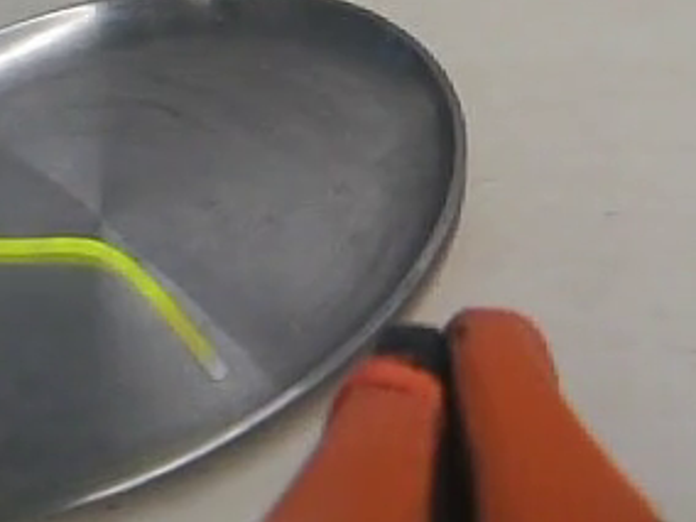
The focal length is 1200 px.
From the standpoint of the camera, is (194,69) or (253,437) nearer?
(253,437)

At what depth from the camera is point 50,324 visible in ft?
1.31

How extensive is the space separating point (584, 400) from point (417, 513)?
0.26m

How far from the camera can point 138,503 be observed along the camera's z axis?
0.35 m

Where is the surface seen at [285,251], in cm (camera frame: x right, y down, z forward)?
(-2.0, -0.3, 40.3)

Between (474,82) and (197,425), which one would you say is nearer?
(197,425)

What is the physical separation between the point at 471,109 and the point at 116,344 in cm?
15.3

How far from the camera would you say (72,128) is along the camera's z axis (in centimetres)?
47.8

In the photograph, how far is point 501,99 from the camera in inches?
17.49

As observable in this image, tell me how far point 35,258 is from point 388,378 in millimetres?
340

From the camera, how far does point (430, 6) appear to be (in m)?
0.50

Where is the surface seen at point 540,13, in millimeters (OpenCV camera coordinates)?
(78, -101, 482)

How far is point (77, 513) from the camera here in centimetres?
34.9

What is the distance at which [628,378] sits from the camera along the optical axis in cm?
34.0

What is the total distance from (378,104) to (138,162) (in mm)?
91

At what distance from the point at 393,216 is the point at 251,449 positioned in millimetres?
91

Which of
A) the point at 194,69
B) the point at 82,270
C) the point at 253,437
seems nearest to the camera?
the point at 253,437

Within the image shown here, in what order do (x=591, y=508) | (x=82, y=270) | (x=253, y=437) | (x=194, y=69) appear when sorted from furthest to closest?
(x=194, y=69)
(x=82, y=270)
(x=253, y=437)
(x=591, y=508)

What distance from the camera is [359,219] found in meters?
0.41

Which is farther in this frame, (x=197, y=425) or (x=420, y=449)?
(x=197, y=425)

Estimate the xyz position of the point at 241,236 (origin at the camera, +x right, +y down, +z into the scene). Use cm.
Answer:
(-3.6, -0.9, 41.3)

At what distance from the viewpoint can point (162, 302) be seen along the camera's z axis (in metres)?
0.40

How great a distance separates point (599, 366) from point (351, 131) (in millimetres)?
142
